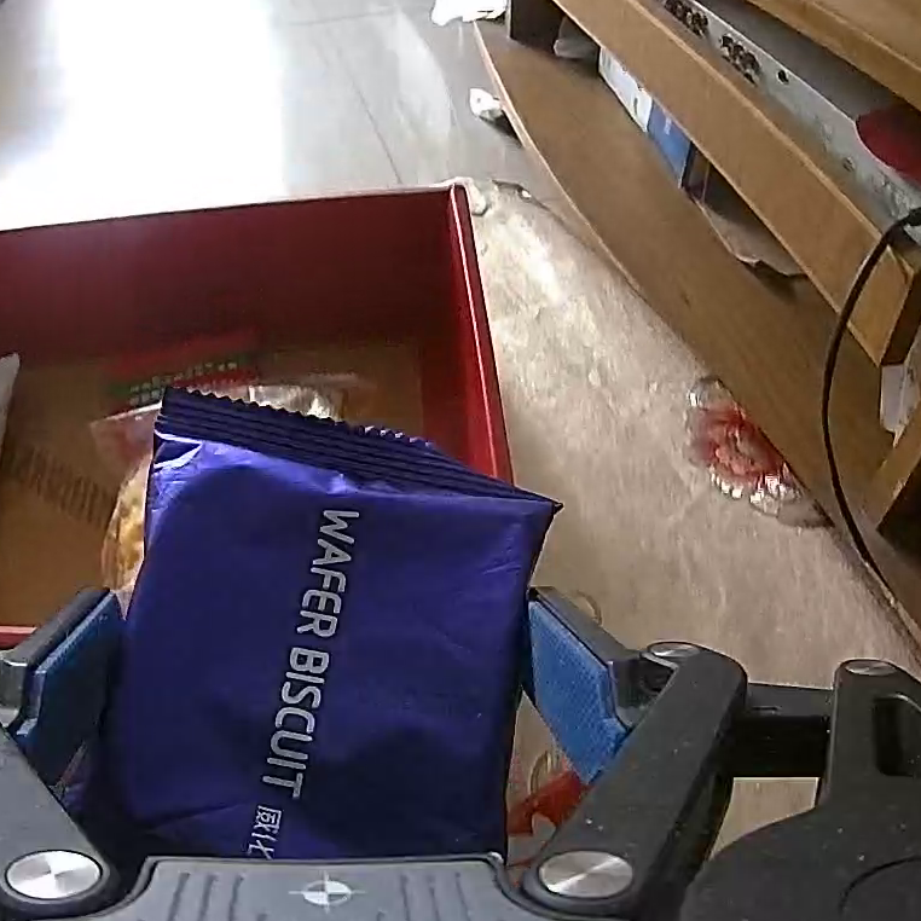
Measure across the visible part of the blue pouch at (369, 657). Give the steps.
Actual span ≈ 5.8 cm
Edges: (127, 617), (518, 682)
Span in the image = √((518 − 127)² + (682 − 617)²) = 396 px
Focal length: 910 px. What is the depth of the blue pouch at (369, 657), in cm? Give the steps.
Distance from the camera = focal length × actual span / span in the image = 910 × 5.8 / 396 = 13.3 cm
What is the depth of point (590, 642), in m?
0.109
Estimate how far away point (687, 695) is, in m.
0.084
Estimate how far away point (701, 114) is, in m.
0.480
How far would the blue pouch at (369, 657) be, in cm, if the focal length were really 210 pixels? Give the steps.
Distance from the camera = focal length × actual span / span in the image = 210 × 5.8 / 396 = 3.1 cm
